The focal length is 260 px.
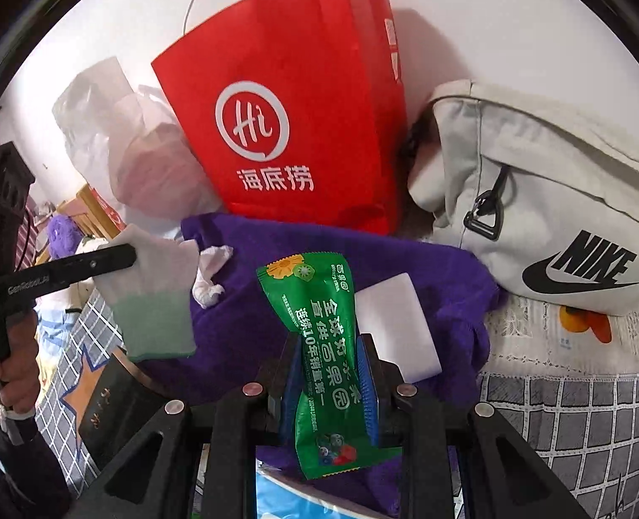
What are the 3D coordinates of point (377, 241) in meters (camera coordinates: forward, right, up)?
(0.238, 0.054, 0.018)

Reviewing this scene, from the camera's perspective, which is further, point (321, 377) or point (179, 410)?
point (321, 377)

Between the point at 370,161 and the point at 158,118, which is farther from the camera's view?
the point at 158,118

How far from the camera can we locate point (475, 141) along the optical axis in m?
0.156

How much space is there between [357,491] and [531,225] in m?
0.221

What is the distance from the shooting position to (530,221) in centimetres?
14.8

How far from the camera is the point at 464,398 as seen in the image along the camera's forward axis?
13.1 centimetres

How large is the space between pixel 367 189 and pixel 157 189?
0.273 metres

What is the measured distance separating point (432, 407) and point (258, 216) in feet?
0.954

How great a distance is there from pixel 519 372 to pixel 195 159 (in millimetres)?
472

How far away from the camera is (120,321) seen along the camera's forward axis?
15.9 centimetres

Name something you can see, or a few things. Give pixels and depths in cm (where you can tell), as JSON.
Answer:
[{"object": "grey Nike bag", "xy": [556, 224]}, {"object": "green snack packet", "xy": [325, 346], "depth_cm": 11.8}, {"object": "white sponge block", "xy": [396, 329], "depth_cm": 17.3}]

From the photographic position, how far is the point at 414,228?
11.21 inches

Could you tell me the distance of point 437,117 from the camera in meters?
0.167

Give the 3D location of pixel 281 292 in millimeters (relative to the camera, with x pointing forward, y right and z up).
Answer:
(133, -20, -17)

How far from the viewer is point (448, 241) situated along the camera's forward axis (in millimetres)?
216

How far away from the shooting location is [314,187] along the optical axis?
0.241m
